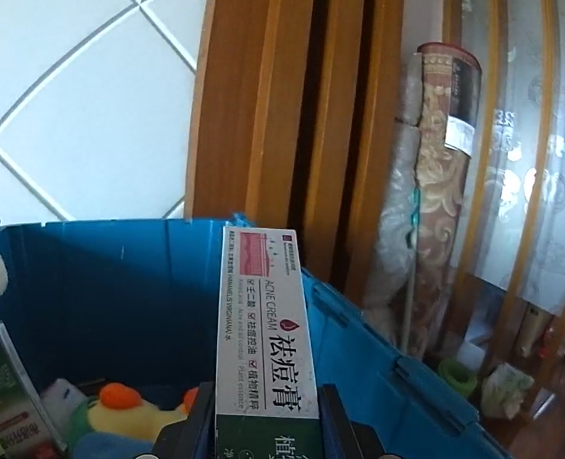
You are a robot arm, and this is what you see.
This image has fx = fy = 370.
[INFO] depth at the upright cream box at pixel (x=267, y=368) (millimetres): 109
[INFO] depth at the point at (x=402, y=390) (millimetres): 185
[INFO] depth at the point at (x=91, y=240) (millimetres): 498
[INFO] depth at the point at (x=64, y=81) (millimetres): 599
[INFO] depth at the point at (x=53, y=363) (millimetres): 493
